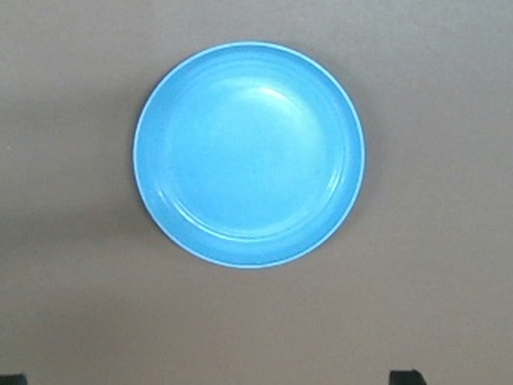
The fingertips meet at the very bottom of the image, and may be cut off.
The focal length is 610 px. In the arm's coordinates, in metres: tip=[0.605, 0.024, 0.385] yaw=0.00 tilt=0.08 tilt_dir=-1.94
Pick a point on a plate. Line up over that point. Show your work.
Plate: pixel (248, 138)
Where the gripper would land: (245, 147)
Error right in the picture ≈ 0.002 m
Error up in the picture ≈ 0.008 m
Picture right, in the arm's axes = (cos(yaw), sin(yaw)) = (cos(0.00), sin(0.00)) = (1.000, 0.000)
Picture up, in the arm's axes = (-sin(yaw), cos(yaw)) = (0.000, 1.000)
Move = error right × picture right + error up × picture up = 0.002 × (1.000, 0.000) + 0.008 × (0.000, 1.000) = (0.002, 0.008) m
Target = tip + move = (0.605, 0.024) + (0.002, 0.008) = (0.607, 0.032) m
Distance to move = √(0.002² + 0.008²) = 0.008 m
Lined up before the move (within 0.02 m)? 0.008 < 0.02, so yes
